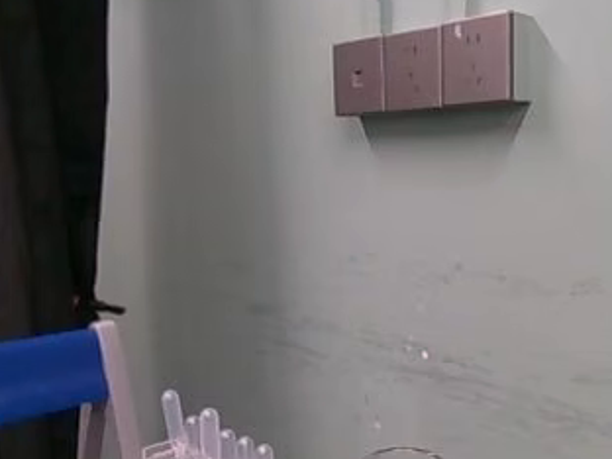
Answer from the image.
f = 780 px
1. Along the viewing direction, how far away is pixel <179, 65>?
132.5 centimetres
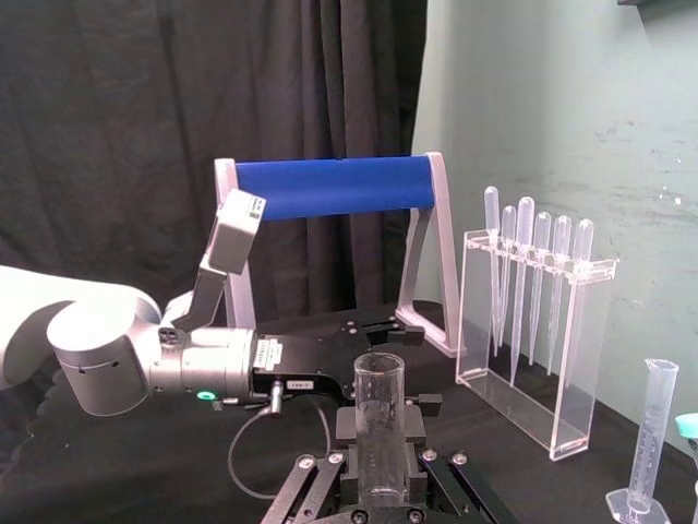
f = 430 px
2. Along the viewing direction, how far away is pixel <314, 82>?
97.4 centimetres
